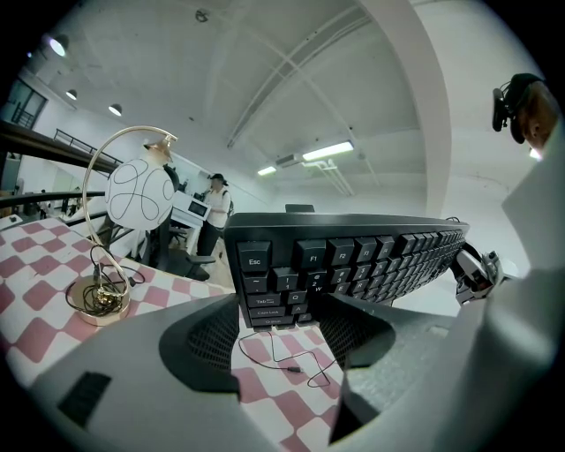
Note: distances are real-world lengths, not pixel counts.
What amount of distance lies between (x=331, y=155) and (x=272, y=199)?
3966mm

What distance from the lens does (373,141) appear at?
2011 millimetres

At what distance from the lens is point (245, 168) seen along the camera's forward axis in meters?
5.66

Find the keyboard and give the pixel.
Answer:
(353, 257)

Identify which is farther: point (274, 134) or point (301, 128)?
point (274, 134)

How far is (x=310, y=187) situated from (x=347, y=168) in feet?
5.99

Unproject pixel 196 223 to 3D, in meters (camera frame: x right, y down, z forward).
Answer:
(-1.131, -0.050, 1.621)

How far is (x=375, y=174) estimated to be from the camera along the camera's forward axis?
2.71 m

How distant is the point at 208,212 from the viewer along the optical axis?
195.3 cm

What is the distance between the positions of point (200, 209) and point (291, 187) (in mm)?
4464

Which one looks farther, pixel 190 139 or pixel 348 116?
pixel 190 139

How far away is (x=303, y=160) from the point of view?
3.05 metres

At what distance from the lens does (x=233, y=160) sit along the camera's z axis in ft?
17.45

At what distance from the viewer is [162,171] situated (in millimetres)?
186

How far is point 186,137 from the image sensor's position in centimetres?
401.5

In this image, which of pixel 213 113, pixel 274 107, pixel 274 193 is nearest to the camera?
pixel 274 107

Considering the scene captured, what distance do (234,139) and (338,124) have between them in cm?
374.3

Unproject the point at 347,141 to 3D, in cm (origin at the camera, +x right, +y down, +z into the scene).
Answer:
(111.1, -144.1, 188.6)
